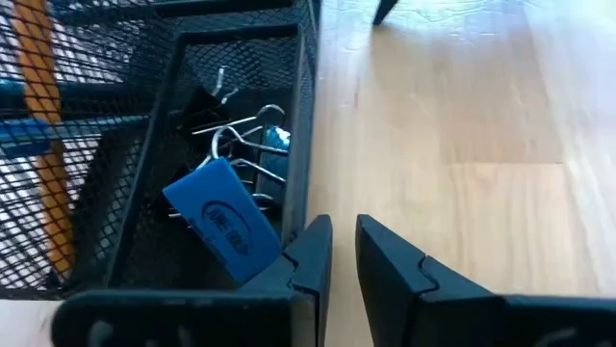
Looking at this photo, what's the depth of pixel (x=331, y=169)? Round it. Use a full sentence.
Pixel (x=331, y=169) sits 14 centimeters from the camera.
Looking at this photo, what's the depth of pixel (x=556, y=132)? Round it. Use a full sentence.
Pixel (x=556, y=132) sits 13 centimeters from the camera.
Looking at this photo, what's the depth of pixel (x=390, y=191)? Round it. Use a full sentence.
Pixel (x=390, y=191) sits 13 centimeters from the camera.
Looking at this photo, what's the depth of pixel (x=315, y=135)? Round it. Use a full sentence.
Pixel (x=315, y=135) sits 15 centimeters from the camera.
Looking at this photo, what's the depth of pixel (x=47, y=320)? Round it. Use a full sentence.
Pixel (x=47, y=320) sits 13 centimeters from the camera.
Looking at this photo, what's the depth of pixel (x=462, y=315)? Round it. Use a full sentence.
Pixel (x=462, y=315) sits 4 centimeters from the camera.
